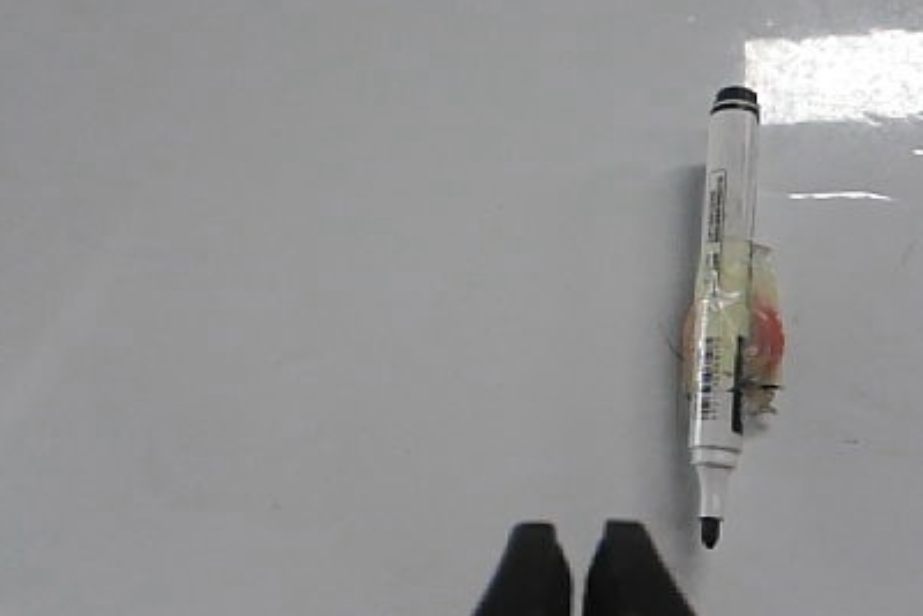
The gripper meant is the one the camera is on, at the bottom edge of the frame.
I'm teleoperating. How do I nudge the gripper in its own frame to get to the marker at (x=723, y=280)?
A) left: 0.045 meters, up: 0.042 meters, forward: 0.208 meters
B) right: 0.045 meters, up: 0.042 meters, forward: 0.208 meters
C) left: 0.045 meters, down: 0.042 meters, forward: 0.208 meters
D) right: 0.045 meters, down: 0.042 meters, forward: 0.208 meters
D
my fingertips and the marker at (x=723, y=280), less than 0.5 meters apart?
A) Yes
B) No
A
